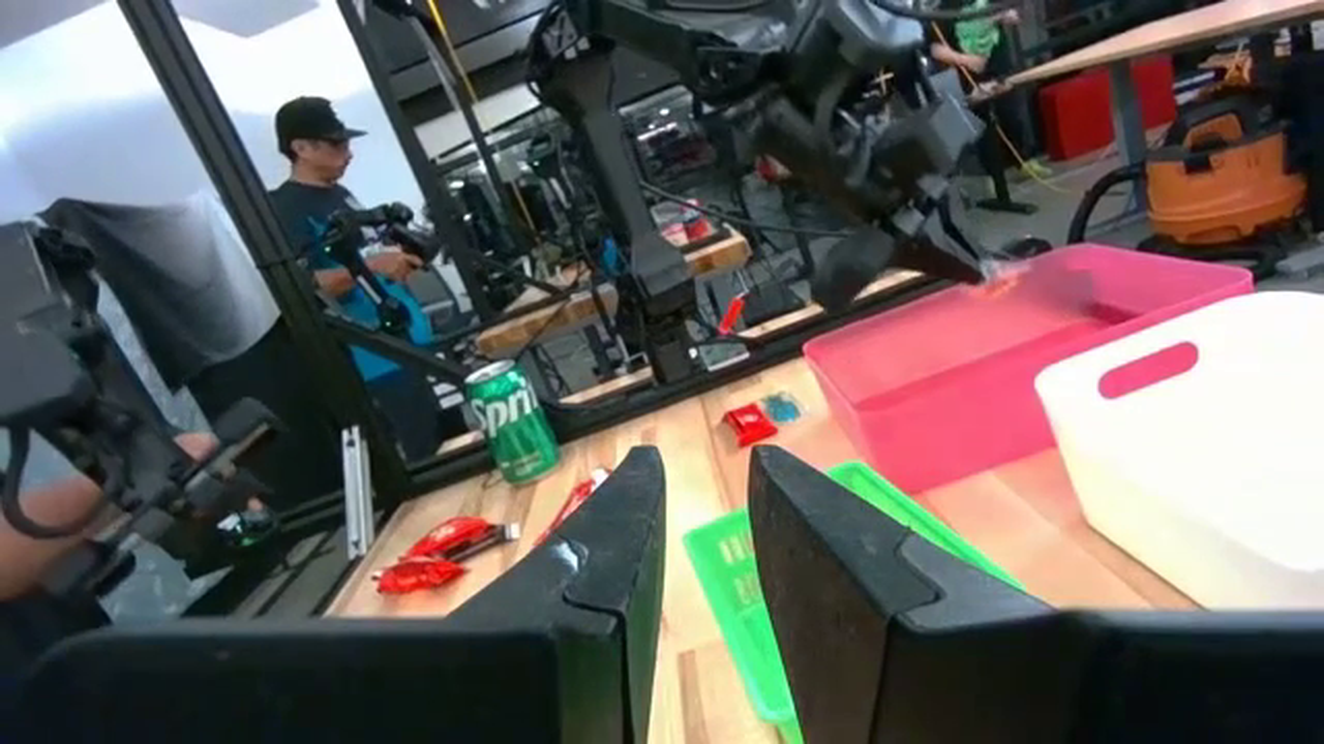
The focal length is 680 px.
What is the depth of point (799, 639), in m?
0.084
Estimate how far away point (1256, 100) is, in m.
2.489
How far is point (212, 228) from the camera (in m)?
3.035
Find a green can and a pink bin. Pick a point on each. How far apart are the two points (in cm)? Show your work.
Green can: pixel (503, 399), depth ≈ 67.2 cm
Pink bin: pixel (925, 370), depth ≈ 59.4 cm
Difference across the image ≈ 39.1 cm
Depth difference = 67.2 - 59.4 = 7.8 cm
Total distance = √(difference across the image² + depth difference²) = √(39.1² + 7.8²) = 39.9 cm
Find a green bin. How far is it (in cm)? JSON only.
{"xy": [718, 544], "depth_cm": 38.3}
